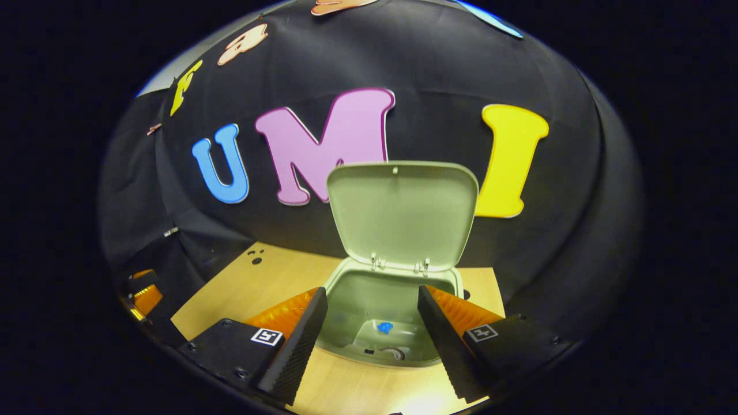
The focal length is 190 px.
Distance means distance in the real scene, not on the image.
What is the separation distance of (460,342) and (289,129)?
0.484 meters

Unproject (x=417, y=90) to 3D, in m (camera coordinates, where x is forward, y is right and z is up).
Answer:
(0.263, 0.089, 0.263)

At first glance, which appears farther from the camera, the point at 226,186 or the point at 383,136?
the point at 226,186

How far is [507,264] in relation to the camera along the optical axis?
487 mm

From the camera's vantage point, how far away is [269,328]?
2.92 inches

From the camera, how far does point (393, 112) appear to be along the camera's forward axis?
30.2 cm

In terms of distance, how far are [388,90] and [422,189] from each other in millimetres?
246

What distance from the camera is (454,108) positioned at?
0.266 metres

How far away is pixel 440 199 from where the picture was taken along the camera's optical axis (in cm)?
20.5

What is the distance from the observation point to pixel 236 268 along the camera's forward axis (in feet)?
2.159

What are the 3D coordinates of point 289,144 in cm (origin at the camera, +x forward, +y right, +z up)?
(39.1, -19.2, 19.1)

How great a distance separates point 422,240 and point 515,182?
0.939 feet

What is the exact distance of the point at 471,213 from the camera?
0.655ft

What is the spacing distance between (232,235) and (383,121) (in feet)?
3.167

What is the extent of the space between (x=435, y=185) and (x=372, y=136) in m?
0.213

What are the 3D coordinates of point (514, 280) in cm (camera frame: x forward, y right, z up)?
(51.2, 56.8, -29.4)

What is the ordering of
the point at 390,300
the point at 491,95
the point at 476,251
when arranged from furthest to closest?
the point at 476,251 > the point at 390,300 > the point at 491,95

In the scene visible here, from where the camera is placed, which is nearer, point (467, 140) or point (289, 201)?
point (467, 140)

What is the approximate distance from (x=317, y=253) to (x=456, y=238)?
60.6 cm

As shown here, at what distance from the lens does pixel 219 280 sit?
56.2 centimetres

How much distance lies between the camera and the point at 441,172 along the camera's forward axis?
18.4cm

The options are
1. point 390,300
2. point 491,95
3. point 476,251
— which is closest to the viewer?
point 491,95

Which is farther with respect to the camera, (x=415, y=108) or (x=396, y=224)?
(x=415, y=108)
